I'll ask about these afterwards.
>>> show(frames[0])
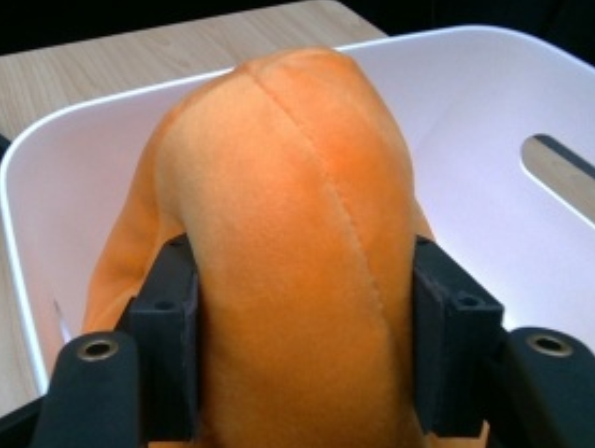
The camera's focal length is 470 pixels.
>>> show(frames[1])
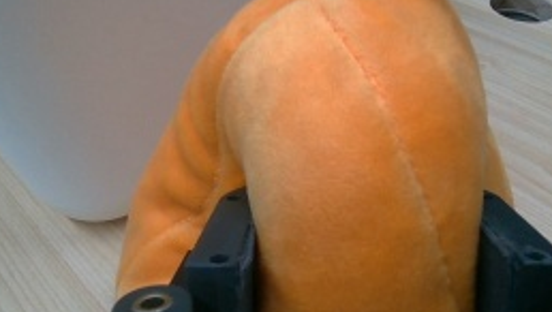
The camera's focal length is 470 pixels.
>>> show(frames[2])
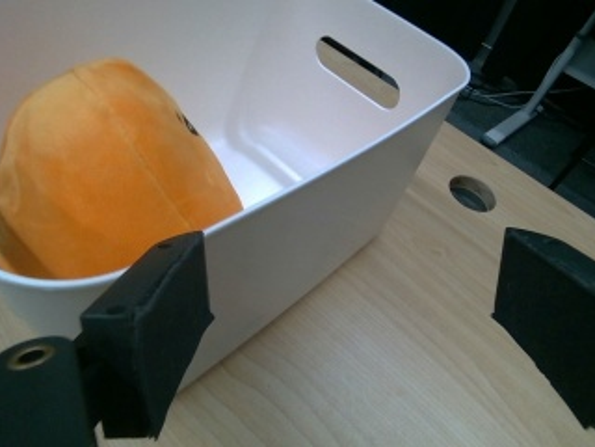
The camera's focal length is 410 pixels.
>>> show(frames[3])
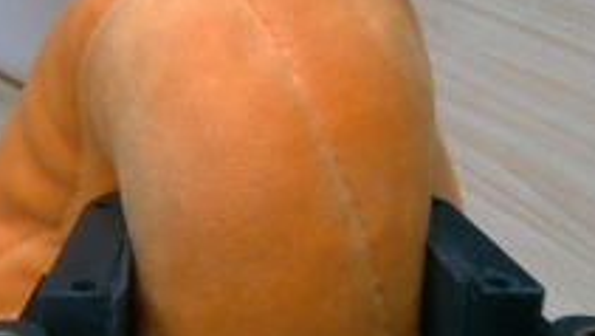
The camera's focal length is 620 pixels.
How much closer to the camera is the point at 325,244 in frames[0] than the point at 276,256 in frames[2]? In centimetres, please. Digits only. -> 10.6
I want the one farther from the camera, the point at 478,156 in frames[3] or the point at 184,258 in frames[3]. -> point at 478,156 in frames[3]
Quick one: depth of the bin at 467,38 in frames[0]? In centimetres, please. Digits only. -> 25.2
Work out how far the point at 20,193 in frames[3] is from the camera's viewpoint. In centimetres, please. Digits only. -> 10.1
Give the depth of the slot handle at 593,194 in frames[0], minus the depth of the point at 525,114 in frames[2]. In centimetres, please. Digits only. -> -122.6
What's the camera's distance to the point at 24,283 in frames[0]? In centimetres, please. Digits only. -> 11.2
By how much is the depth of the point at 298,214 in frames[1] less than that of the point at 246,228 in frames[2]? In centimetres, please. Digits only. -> 6.7
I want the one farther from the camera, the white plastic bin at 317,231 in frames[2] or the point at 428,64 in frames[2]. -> point at 428,64 in frames[2]
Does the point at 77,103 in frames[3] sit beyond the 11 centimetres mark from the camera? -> no
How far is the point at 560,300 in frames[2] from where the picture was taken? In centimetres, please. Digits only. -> 7.3
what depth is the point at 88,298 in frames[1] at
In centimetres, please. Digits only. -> 19.7
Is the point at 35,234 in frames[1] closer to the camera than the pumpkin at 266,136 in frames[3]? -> no
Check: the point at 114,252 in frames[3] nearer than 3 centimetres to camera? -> no
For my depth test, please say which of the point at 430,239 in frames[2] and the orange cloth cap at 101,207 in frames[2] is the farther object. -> point at 430,239 in frames[2]
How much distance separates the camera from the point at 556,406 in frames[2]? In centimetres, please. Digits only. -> 26.5
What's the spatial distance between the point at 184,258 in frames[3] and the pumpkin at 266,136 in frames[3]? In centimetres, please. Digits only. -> 1.7
